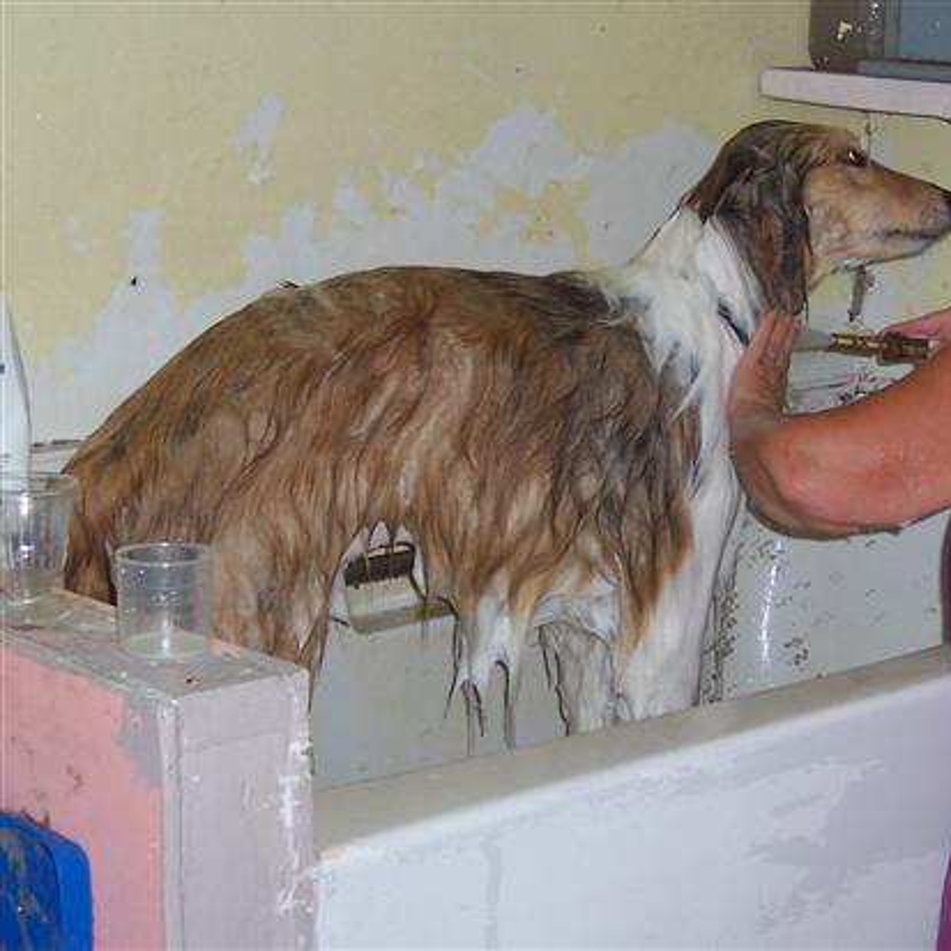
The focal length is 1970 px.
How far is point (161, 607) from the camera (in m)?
1.573
